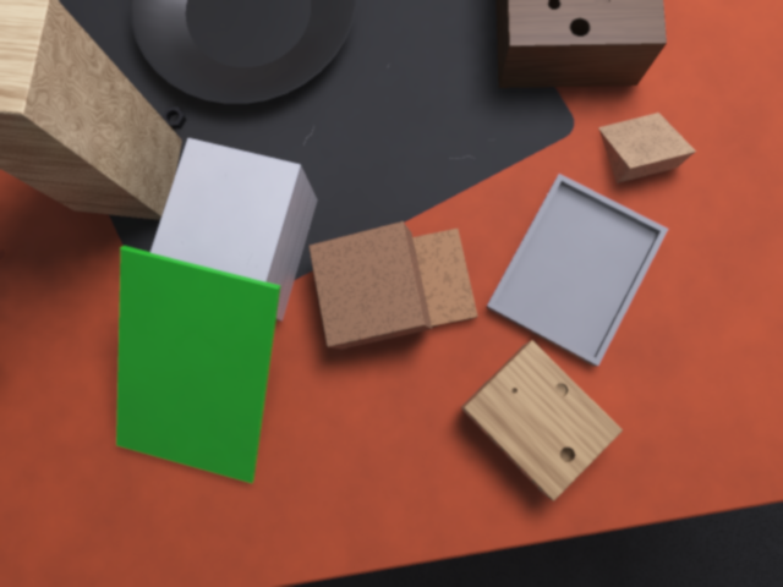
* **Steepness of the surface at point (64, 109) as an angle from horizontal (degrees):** 90
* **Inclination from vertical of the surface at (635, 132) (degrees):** 56
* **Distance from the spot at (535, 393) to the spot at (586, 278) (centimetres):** 11.0
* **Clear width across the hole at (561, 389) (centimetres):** 1.0
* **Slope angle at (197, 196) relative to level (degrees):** 0
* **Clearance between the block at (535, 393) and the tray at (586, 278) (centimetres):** 1.2
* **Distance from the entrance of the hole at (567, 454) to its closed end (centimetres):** 1.2
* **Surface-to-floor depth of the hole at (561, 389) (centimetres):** 0.5
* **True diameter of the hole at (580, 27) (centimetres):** 1.6
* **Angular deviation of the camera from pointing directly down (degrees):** 10
